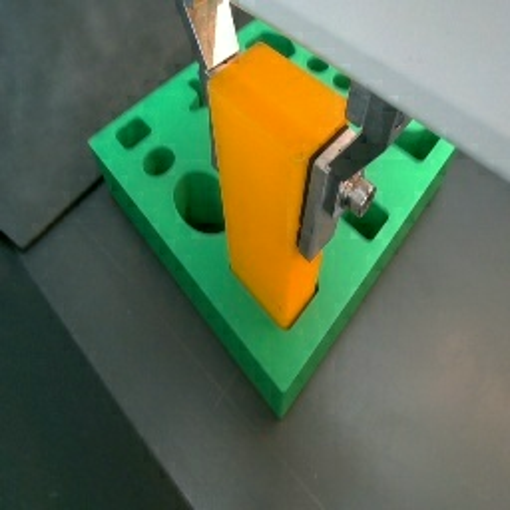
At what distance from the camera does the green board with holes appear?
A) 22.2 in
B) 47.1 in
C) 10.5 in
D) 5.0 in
C) 10.5 in
